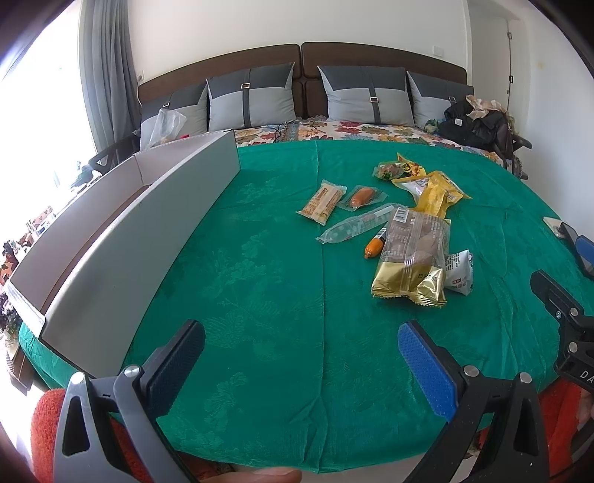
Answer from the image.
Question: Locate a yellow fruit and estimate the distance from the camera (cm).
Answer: I can't tell, because I don't see any yellow fruit.

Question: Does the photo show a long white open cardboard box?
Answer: Yes.

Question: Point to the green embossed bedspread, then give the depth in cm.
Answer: (260, 268), 25.9 centimetres

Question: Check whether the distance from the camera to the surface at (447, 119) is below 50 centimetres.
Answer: No.

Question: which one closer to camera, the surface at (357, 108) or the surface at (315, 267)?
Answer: The surface at (315, 267) is closer.

